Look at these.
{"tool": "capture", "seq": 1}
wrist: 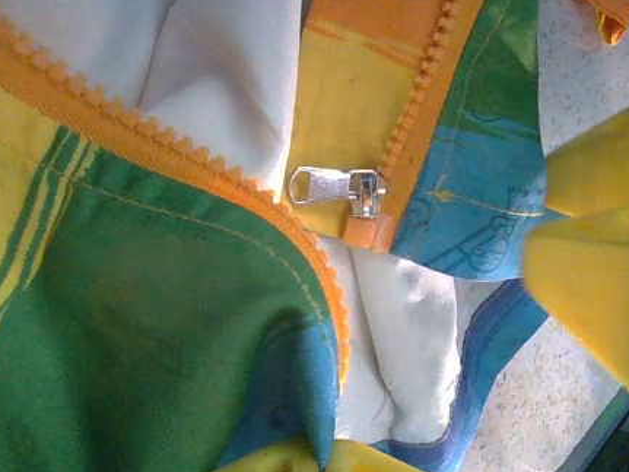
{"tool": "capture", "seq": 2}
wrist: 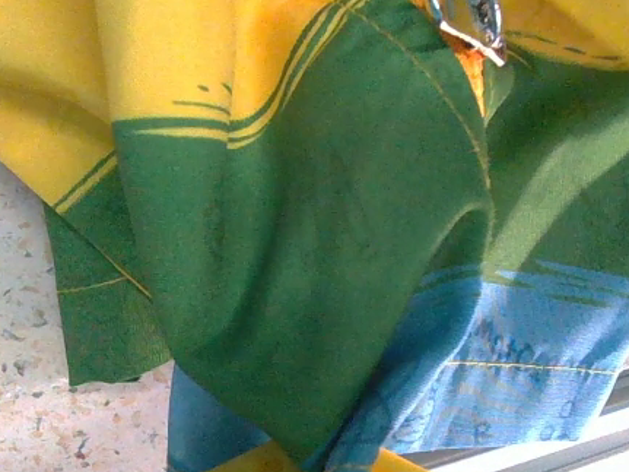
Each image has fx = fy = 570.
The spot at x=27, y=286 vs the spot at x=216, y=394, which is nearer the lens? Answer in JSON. {"answer": "spot at x=216, y=394"}
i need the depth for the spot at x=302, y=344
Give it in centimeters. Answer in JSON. {"answer_cm": 7.0}
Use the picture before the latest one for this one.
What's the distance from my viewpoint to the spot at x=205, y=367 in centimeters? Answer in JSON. {"answer_cm": 9.9}
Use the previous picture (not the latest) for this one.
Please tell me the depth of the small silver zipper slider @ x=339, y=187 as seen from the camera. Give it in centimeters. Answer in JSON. {"answer_cm": 14.1}
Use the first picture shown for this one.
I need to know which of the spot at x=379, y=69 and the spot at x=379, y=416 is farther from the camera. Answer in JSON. {"answer": "spot at x=379, y=416"}
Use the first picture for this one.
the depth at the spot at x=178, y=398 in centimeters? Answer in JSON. {"answer_cm": 9.9}
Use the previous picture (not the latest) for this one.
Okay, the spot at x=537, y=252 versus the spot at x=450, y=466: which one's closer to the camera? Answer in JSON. {"answer": "spot at x=537, y=252"}
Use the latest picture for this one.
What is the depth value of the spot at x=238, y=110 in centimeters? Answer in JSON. {"answer_cm": 7.9}
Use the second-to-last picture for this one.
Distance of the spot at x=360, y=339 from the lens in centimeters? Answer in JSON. {"answer_cm": 15.9}
